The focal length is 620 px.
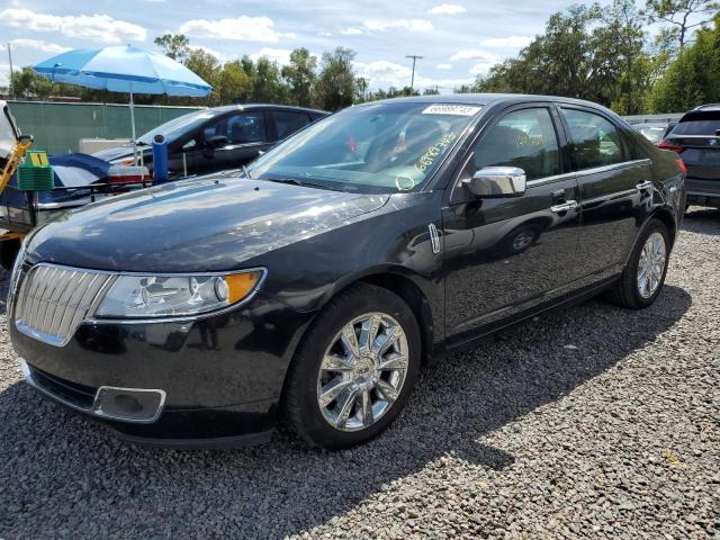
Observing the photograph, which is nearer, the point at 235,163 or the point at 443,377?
the point at 443,377

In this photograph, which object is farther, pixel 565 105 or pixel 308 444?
pixel 565 105

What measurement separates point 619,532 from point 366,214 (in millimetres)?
1649

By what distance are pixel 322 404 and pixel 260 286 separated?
624 millimetres

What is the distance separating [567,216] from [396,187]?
1.30 m

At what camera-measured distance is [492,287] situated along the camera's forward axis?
3.37 metres

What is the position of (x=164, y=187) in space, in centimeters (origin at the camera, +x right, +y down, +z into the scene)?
(-114, -49, 362)

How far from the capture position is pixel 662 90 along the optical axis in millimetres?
27109

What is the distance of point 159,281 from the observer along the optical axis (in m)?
2.35

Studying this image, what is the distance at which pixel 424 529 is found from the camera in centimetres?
234

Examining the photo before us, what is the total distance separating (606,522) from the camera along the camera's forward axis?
240 centimetres

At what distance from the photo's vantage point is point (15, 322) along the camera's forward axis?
2.72m

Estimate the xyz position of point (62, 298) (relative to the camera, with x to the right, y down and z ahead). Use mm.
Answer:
(-1185, 114, 2457)

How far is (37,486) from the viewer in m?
2.55

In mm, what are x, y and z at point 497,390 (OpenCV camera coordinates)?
(780, 684, 3490)

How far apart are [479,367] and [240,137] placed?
550 cm

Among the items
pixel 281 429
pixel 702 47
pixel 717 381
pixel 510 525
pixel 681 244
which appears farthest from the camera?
pixel 702 47

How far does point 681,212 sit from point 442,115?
274 cm

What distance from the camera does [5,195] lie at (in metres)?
5.59

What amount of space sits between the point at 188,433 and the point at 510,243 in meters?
1.97

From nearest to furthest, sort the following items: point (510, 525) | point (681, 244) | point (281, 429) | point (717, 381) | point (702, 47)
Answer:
point (510, 525), point (281, 429), point (717, 381), point (681, 244), point (702, 47)

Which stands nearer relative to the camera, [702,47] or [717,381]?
[717,381]

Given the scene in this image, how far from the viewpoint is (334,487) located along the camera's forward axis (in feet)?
8.45
